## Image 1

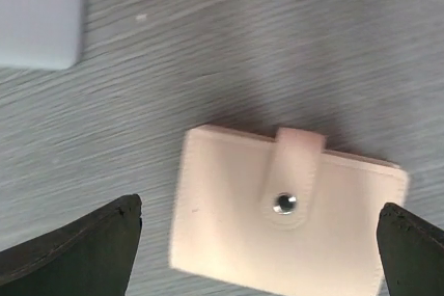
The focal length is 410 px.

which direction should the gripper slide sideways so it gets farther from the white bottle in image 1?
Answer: right
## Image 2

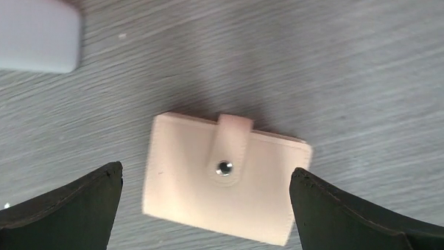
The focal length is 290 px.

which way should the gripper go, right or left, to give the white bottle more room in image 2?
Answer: right
